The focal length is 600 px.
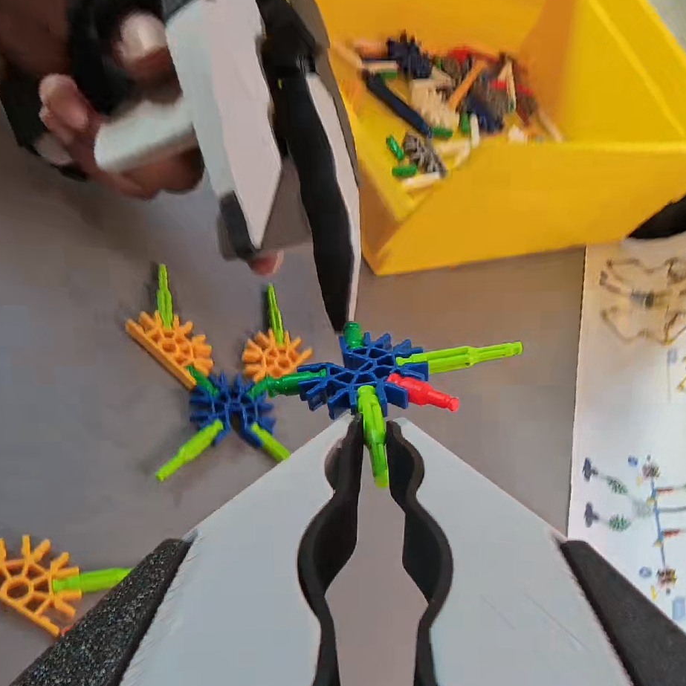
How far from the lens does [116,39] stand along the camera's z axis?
0.725ft

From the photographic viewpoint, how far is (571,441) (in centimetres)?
35.7

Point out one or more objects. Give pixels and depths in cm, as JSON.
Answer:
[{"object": "blue snowflake connector", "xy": [359, 373], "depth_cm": 17.0}, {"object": "loose orange fan", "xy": [23, 582], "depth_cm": 19.4}, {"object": "red rod", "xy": [428, 392], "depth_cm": 16.0}, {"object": "light green rod", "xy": [375, 448], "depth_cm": 13.6}]

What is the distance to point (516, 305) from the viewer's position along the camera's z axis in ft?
1.34

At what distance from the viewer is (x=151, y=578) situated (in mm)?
85

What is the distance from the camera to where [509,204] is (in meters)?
0.35

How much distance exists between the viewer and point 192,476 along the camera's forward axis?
0.808 feet

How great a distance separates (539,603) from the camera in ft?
0.25

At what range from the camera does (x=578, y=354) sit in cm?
40.9
